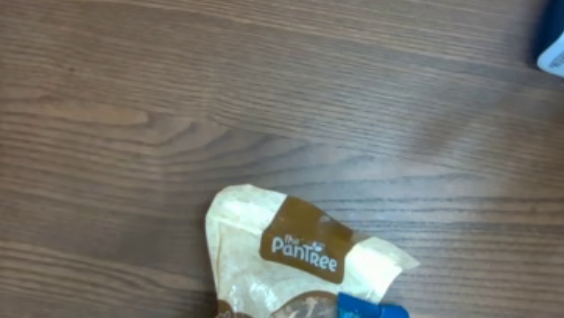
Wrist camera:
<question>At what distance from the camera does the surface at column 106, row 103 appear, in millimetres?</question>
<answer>422 mm</answer>
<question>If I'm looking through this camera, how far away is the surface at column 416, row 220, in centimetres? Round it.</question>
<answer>41 cm</answer>
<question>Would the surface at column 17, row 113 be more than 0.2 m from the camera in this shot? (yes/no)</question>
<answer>yes</answer>
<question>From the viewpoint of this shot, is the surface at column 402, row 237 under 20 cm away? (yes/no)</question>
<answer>no</answer>
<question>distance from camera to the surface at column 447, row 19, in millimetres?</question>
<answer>432 mm</answer>
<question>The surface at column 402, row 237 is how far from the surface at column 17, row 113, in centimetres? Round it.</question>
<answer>33 cm</answer>
